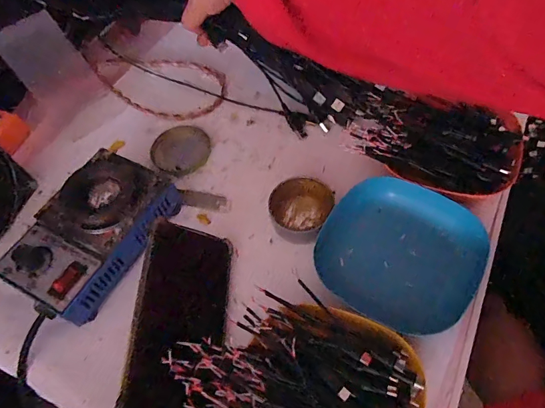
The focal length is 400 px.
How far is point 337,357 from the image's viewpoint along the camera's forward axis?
302 mm

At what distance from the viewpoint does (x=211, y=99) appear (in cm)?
50.5

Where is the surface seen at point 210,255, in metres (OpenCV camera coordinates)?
(-0.056, 0.047, 0.372)

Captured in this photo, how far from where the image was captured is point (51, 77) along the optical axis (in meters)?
0.50

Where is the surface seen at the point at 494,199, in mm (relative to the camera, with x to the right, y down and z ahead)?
(214, -4, 369)

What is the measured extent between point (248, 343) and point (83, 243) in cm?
18.0

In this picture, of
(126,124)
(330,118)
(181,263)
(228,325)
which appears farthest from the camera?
(126,124)

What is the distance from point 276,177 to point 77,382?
26.9 centimetres

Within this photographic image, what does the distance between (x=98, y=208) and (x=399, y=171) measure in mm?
293

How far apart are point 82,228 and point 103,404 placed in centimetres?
15.5

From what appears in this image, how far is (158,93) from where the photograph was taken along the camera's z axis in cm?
52.2

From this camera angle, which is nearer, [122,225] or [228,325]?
[228,325]

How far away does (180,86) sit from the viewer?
20.65 inches

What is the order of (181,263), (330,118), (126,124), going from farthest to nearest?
(126,124)
(330,118)
(181,263)

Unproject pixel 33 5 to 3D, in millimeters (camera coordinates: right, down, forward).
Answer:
(-281, -235, 499)

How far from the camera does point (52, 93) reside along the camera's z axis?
0.50m

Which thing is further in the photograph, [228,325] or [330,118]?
[330,118]

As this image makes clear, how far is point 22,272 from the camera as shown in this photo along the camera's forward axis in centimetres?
36.9

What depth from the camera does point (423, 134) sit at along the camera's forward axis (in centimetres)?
39.6

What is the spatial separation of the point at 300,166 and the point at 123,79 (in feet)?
0.87

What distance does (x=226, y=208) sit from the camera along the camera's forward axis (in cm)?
43.3

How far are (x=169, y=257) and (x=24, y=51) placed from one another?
32.3 centimetres

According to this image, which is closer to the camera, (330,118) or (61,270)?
(61,270)
